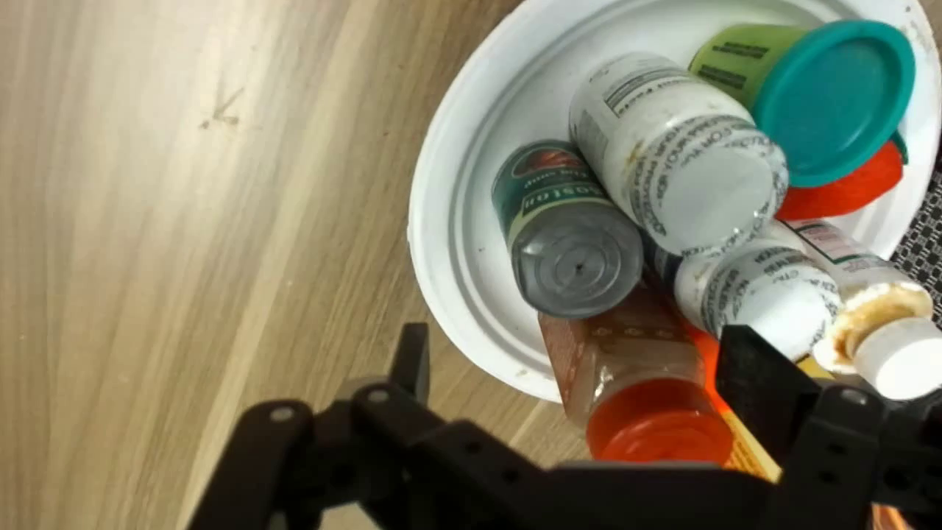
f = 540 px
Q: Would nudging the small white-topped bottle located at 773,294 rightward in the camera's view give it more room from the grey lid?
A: yes
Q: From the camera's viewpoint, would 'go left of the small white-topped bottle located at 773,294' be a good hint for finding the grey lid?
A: yes
